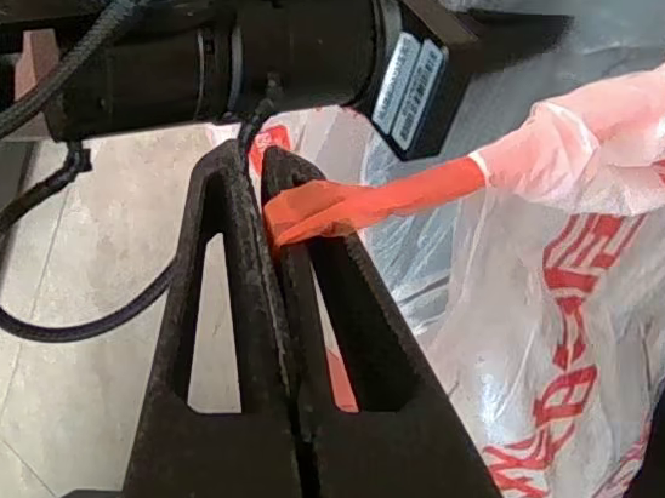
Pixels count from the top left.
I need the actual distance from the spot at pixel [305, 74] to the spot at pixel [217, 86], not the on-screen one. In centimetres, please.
4 centimeters
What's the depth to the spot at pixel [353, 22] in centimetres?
29 centimeters
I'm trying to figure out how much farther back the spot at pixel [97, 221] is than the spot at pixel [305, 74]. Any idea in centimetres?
53 centimeters
